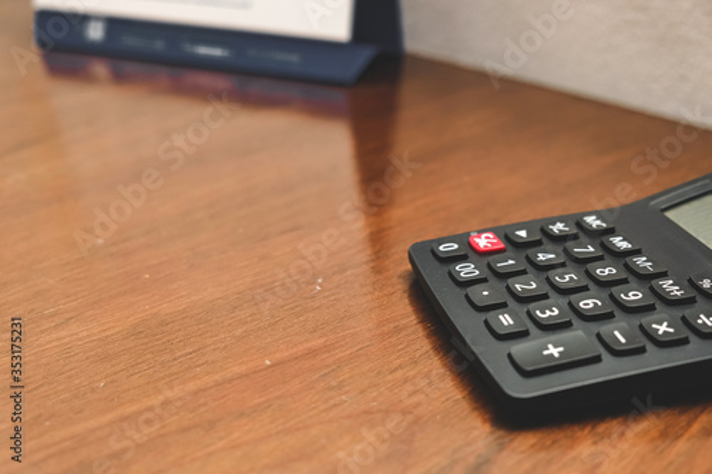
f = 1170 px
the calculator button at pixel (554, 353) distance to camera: 34 cm
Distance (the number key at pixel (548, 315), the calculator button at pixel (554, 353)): 2 cm
